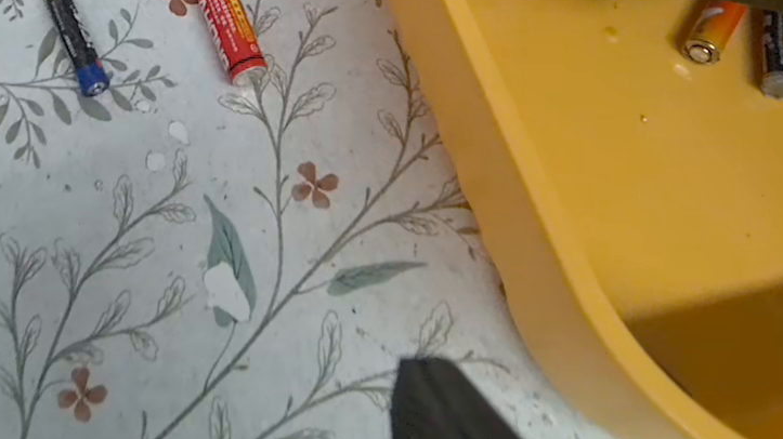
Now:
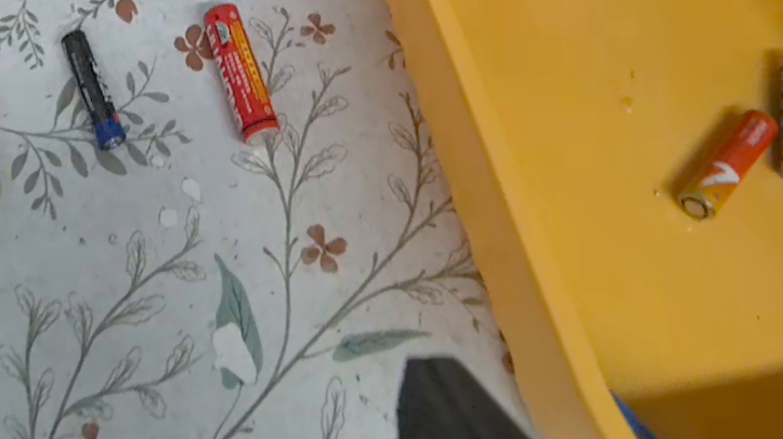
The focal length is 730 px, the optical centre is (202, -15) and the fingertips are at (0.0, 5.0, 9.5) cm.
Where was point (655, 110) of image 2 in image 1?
[638, 38]
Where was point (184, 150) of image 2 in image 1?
[170, 94]
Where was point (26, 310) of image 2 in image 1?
[11, 259]
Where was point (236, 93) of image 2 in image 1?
[221, 34]
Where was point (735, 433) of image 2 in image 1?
[739, 346]
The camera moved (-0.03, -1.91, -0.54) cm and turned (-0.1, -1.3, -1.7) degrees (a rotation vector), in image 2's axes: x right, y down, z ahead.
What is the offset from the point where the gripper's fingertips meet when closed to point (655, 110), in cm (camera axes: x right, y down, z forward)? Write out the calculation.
In image 1: (638, 38)
Lens distortion: small, but non-square pixels can throw off triangulation
Estimated depth ≈ 24.9 cm
Right of the camera ≈ 15.6 cm
Down from the camera ≈ 4.0 cm
Offset = (right, down, depth) - fingertips = (15.6, 4.0, 24.9) - (0.0, 5.0, 9.5) = (15.6, -1.0, 15.4) cm
Between the fingers? no
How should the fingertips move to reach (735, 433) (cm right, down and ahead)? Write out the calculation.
In image 1: (739, 346)
Lens distortion: small, but non-square pixels can throw off triangulation
Estimated depth ≈ 20.1 cm
Right of the camera ≈ 14.8 cm
Down from the camera ≈ 11.6 cm
Offset = (right, down, depth) - fingertips = (14.8, 11.6, 20.1) - (0.0, 5.0, 9.5) = (14.8, 6.6, 10.6) cm
Between the fingers? no
